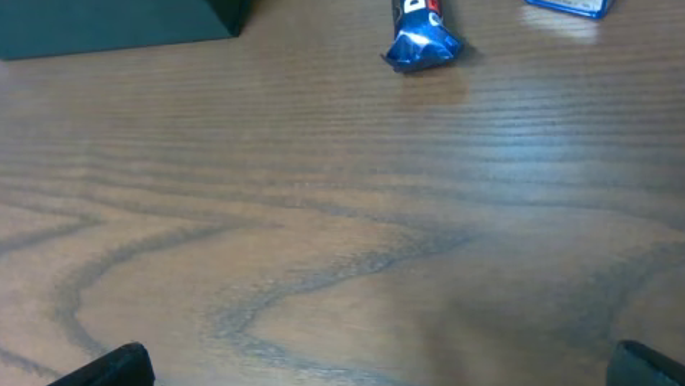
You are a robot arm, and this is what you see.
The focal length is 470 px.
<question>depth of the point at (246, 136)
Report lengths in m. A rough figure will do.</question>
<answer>0.25 m</answer>
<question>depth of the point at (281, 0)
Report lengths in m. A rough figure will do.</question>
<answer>0.29 m</answer>
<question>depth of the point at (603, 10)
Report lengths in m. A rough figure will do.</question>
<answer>0.20 m</answer>
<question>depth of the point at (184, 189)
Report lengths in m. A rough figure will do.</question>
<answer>0.24 m</answer>
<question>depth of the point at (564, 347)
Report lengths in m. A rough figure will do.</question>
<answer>0.15 m</answer>
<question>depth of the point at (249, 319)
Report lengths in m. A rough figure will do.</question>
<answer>0.20 m</answer>
